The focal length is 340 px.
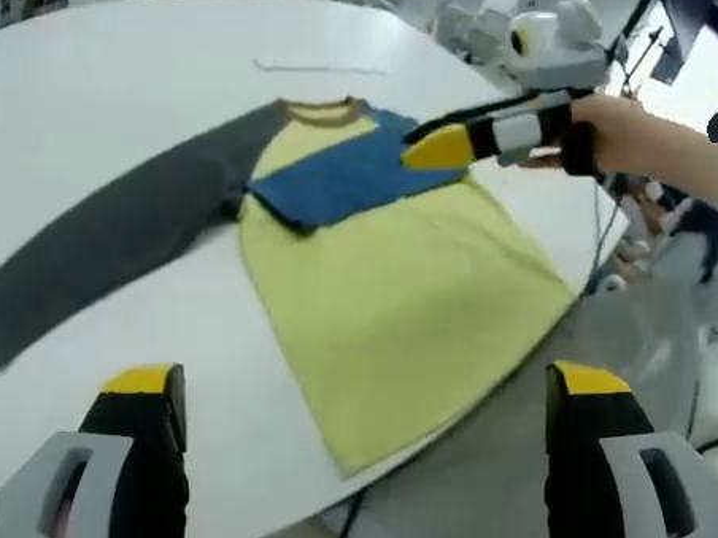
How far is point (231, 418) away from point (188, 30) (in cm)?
72.1

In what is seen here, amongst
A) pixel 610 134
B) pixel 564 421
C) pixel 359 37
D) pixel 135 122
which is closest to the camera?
pixel 564 421

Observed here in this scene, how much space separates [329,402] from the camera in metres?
0.239

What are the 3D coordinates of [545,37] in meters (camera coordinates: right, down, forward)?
(0.136, -0.162, 0.172)

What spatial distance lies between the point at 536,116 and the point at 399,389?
9.18 inches

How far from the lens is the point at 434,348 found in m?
0.294

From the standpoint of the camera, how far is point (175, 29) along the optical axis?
50.1 cm

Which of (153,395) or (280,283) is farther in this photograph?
(280,283)

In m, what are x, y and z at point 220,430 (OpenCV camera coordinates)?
(-0.095, 0.115, 0.201)

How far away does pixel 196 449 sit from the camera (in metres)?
0.187

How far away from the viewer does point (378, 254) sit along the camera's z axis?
335 millimetres

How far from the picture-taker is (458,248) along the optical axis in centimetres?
37.8

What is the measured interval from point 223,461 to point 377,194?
31.4 cm

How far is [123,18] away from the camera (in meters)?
0.481

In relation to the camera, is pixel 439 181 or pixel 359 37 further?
pixel 359 37

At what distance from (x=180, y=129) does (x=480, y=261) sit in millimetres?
398

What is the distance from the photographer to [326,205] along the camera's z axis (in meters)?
0.346

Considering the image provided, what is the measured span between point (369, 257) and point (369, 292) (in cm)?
4.0

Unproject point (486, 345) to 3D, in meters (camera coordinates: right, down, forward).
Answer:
(0.126, 0.079, 0.314)

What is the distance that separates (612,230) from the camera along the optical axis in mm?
585

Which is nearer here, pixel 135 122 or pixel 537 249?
pixel 135 122

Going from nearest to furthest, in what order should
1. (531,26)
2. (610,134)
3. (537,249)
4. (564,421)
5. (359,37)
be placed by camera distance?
(564,421)
(531,26)
(610,134)
(537,249)
(359,37)

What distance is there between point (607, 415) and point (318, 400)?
203 millimetres
